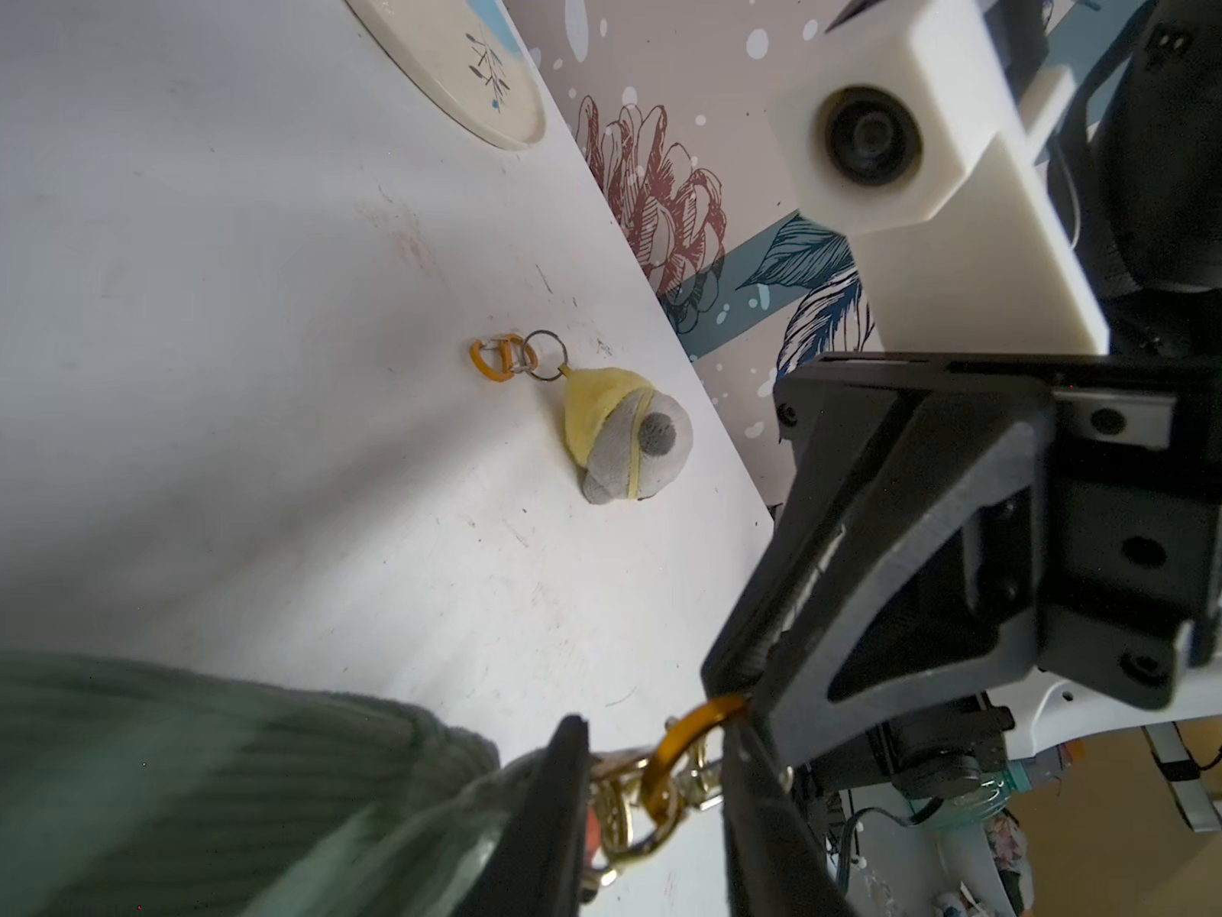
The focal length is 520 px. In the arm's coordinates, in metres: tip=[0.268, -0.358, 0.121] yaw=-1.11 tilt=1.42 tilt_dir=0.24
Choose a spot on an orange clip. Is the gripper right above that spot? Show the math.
Orange clip: pixel (690, 734)
Spot straight below the gripper: (603, 756)
Offset right in the image ≈ 0.011 m
Offset up in the image ≈ 0.005 m
Image right, in the arm's axes = (cos(yaw), sin(yaw)) = (cos(-1.11), sin(-1.11)) = (0.445, -0.896)
Image up, in the arm's axes = (-sin(yaw), cos(yaw)) = (0.896, 0.445)
Move = offset right · image right + offset up · image up = 0.011 · (0.445, -0.896) + 0.005 · (0.896, 0.445) = (0.009, -0.008) m
Goal = tip + move = (0.268, -0.358) + (0.009, -0.008) = (0.277, -0.366) m
Distance to move = √(0.009² + (-0.008)²) = 0.012 m
Lined up (within 0.02 m)? 0.012 < 0.02, so yes
